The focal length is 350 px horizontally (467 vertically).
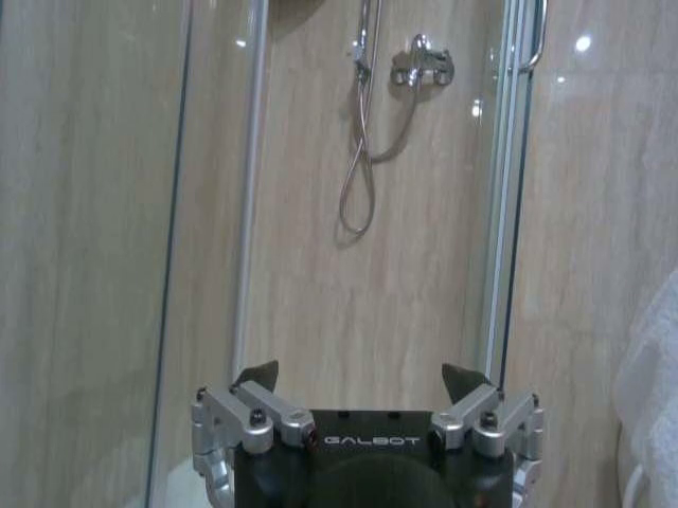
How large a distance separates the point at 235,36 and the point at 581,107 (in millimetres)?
1040

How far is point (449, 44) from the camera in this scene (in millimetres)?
1147

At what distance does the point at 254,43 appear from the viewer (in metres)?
0.471

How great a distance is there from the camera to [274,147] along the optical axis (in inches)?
50.45

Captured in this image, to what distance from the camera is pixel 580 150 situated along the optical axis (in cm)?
103.4

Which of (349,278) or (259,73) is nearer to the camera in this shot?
(259,73)

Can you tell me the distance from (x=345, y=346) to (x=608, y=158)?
0.906 metres

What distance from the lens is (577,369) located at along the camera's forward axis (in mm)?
1001

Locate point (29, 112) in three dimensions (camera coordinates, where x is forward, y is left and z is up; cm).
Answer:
(52.9, 47.9, 16.5)

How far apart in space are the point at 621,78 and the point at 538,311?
56.6cm

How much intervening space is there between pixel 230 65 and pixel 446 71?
86.0cm

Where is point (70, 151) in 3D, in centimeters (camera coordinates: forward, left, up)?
(51.0, 40.3, 11.6)

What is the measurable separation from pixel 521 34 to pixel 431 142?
438 millimetres

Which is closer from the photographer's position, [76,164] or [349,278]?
[76,164]

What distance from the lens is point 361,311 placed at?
1166 millimetres

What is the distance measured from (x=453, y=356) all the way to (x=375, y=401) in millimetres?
277

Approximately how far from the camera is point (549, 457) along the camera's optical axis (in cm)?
100.4

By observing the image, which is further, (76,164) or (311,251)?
(311,251)

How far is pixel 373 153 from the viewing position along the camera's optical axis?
1.188 m

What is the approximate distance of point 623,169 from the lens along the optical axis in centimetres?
100.2

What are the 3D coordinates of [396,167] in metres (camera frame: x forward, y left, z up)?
(1.165, -0.180, 0.225)
